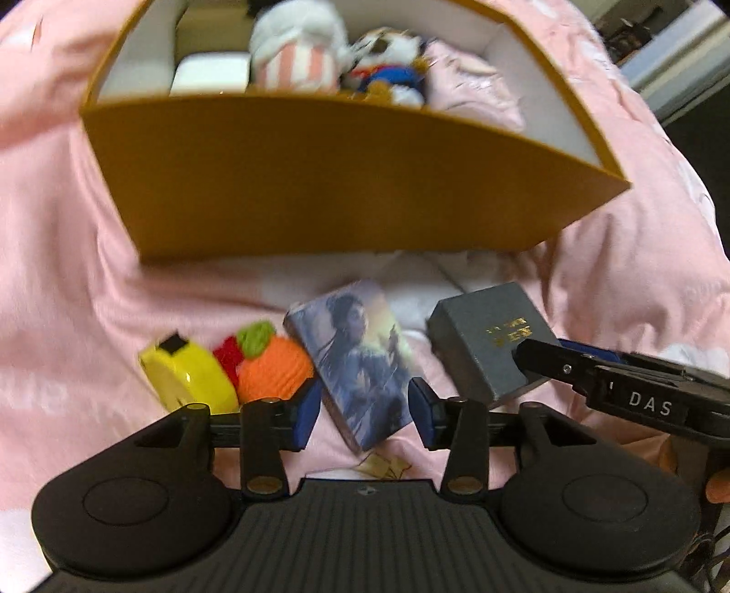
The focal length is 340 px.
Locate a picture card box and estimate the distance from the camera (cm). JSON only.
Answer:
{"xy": [360, 360], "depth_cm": 18.6}

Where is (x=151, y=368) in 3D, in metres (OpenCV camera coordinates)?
(-0.103, 0.031, 0.138)

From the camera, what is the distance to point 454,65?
23.0 centimetres

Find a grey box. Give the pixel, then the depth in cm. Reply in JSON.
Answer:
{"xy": [488, 337], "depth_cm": 19.8}

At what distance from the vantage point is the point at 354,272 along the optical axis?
21.4cm

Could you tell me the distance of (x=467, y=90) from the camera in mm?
228

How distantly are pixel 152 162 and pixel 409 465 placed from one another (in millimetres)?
211

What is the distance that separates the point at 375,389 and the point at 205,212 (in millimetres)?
127

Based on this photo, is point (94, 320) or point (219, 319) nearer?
point (94, 320)

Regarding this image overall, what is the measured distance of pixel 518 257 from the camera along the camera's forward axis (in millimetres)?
281

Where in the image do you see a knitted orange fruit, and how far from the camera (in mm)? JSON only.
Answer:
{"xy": [273, 365], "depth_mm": 158}

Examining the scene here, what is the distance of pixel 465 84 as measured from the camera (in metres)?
0.231

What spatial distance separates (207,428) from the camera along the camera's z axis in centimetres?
8.3

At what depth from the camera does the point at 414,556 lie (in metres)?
0.043

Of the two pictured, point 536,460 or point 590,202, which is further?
point 590,202

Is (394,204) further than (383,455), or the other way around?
(383,455)

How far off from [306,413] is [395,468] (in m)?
0.112

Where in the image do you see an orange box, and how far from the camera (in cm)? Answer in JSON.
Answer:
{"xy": [329, 182], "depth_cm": 13.5}

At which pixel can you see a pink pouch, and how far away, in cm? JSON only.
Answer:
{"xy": [470, 86], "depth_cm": 23.3}

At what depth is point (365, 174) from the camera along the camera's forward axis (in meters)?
0.134

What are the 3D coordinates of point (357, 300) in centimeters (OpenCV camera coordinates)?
(-0.4, -0.2, 19.6)

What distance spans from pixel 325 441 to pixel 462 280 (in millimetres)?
155
